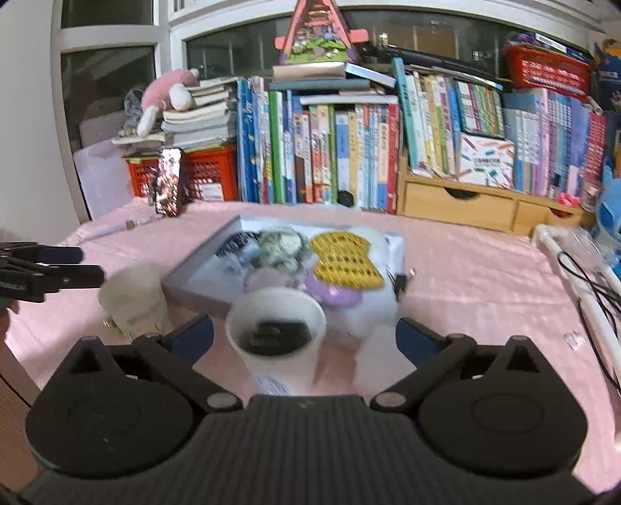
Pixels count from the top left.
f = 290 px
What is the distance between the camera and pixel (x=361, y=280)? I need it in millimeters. About 312 mm.
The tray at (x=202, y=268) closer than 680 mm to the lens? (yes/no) yes
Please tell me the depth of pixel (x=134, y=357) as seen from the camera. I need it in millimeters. 73 mm, roughly.
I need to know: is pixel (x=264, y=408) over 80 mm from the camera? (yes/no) no
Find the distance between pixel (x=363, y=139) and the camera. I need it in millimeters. 567 mm or so.
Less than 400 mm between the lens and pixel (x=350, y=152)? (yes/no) no
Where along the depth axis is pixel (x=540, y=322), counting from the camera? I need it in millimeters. That's 280 mm.
